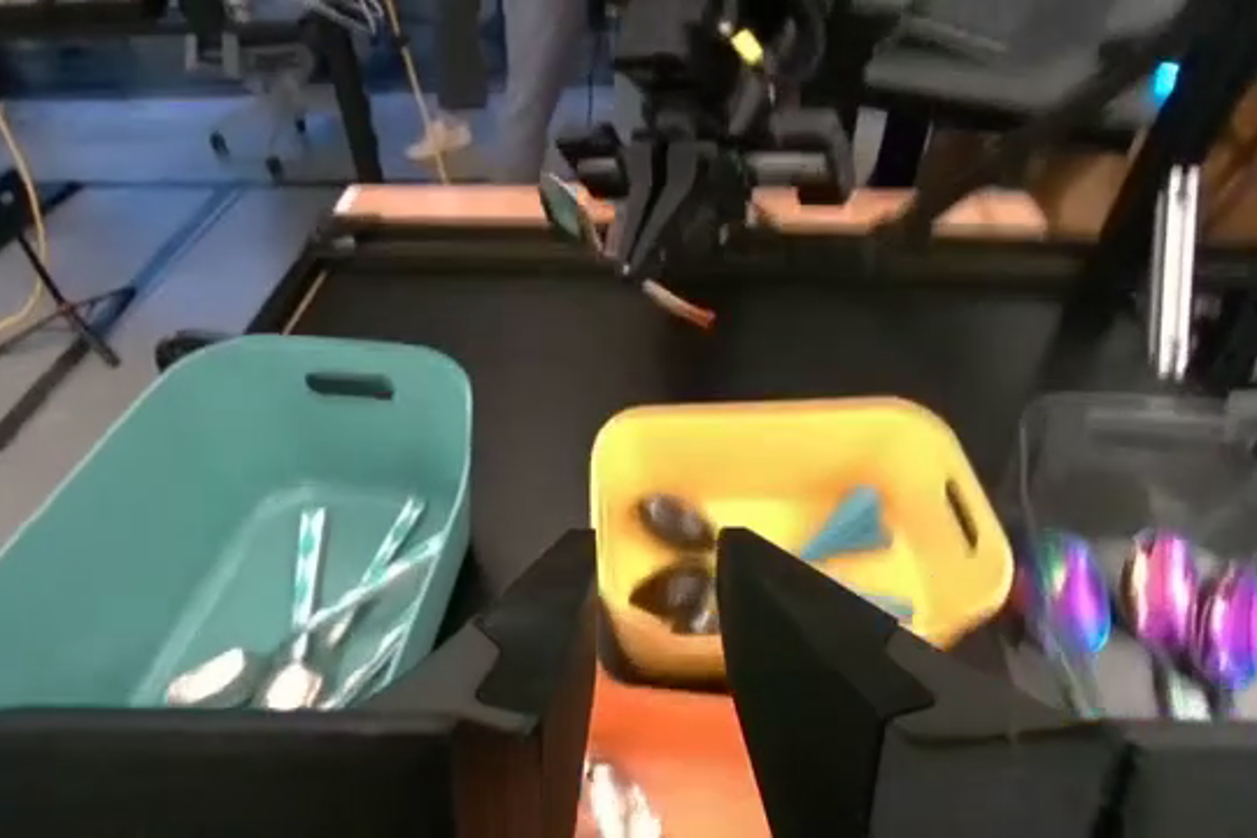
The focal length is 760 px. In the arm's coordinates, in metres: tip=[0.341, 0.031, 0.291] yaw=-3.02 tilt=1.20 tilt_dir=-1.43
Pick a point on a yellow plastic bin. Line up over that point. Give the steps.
Yellow plastic bin: pixel (767, 462)
Going straight down, the gripper lands: below the image
Gap right in the image ≈ 0.094 m
Gap up in the image ≈ 0.273 m
Image right, in the arm's axes = (cos(yaw), sin(yaw)) = (cos(-3.02), sin(-3.02)) = (-0.993, -0.121)
Image up, in the arm's axes = (-sin(yaw), cos(yaw)) = (0.121, -0.993)
Move = gap right × image right + gap up × image up = 0.094 × (-0.993, -0.121) + 0.273 × (0.121, -0.993) = (-0.060, -0.282) m
Target = tip + move = (0.341, 0.031) + (-0.060, -0.282) = (0.281, -0.251) m
Distance to move = √((-0.060)² + (-0.282)²) = 0.288 m
Lined up before the move (within 0.02 m)? 0.288 ≥ 0.02, so no
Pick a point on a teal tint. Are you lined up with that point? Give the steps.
Teal tint: pixel (136, 583)
Going straight down, the gripper lands: below the image
Gap right in the image ≈ -0.272 m
Gap up in the image ≈ 0.185 m
Image right, in the arm's axes = (cos(yaw), sin(yaw)) = (cos(-3.02), sin(-3.02)) = (-0.993, -0.121)
Image up, in the arm's axes = (-sin(yaw), cos(yaw)) = (0.121, -0.993)
Move = gap right × image right + gap up × image up = -0.272 × (-0.993, -0.121) + 0.185 × (0.121, -0.993) = (0.292, -0.151) m
Target = tip + move = (0.341, 0.031) + (0.292, -0.151) = (0.633, -0.120) m
Distance to move = √(0.292² + (-0.151)²) = 0.329 m
Lined up (within 0.02 m)? 0.329 ≥ 0.02, so no
